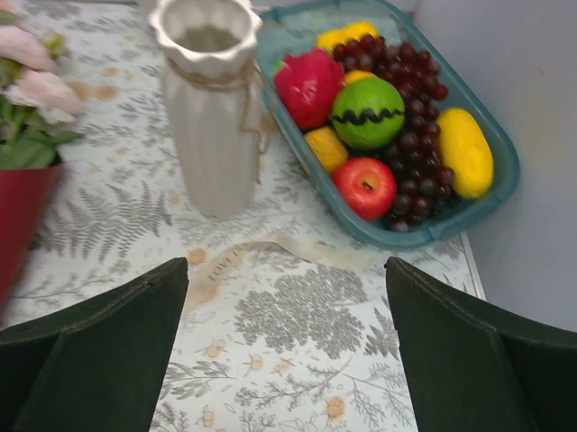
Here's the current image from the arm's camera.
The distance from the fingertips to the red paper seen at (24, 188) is 32.6 cm.
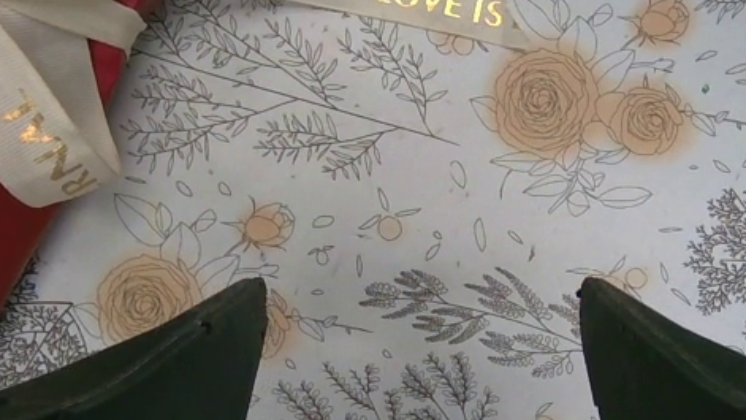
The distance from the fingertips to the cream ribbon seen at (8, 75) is 12.8 cm.
